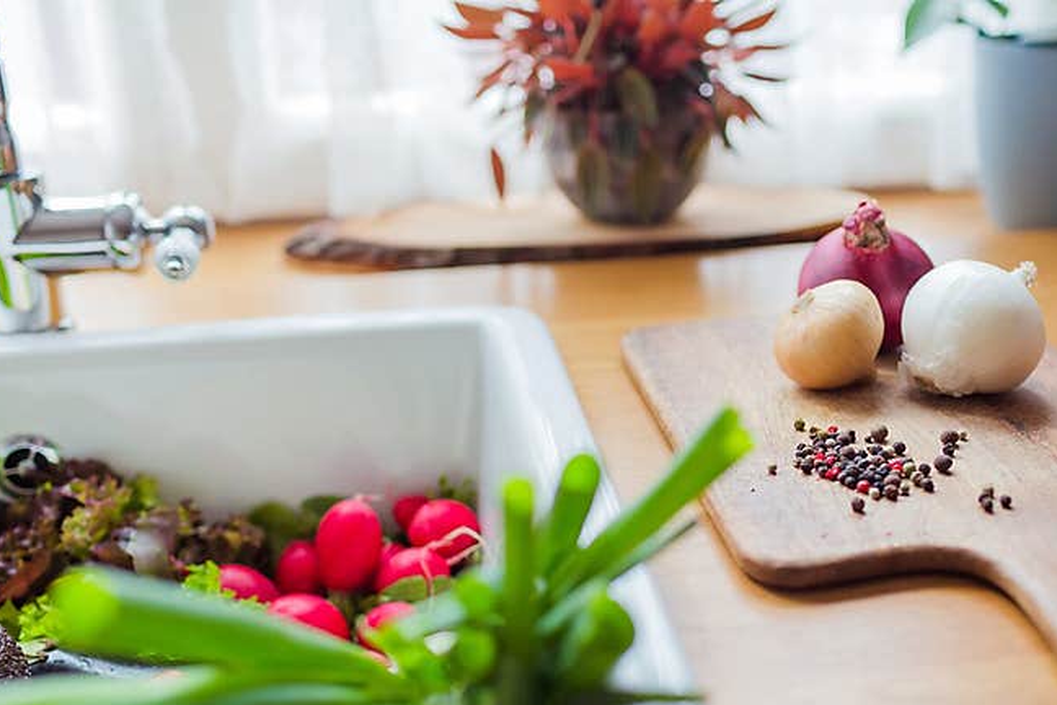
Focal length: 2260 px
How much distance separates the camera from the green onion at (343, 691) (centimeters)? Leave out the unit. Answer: 86.3
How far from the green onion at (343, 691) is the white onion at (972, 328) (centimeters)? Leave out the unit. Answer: 42.7
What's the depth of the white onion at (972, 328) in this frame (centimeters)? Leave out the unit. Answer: 113.7
